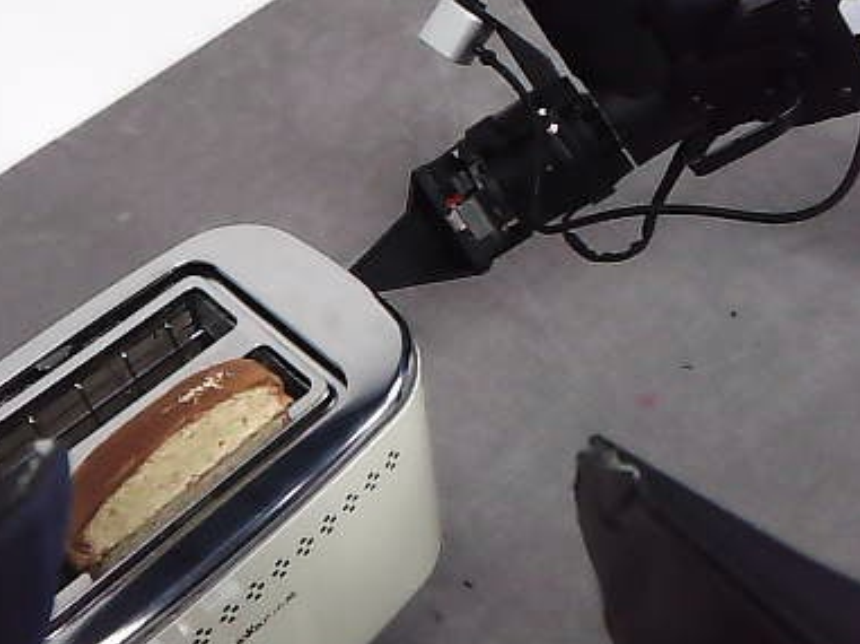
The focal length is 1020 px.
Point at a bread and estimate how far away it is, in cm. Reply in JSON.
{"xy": [215, 414], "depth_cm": 40.8}
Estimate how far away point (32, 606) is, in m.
0.114
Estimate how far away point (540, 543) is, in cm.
56.8
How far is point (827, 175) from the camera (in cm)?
73.2
